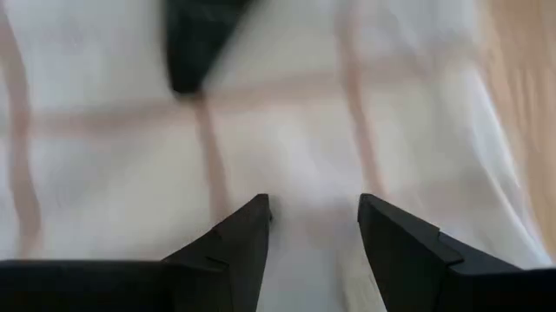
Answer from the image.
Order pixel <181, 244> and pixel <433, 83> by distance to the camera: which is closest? Pixel <181, 244>.
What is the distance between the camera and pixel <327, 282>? 122 millimeters.
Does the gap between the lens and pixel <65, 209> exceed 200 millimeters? No.
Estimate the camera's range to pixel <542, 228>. 144 millimeters.
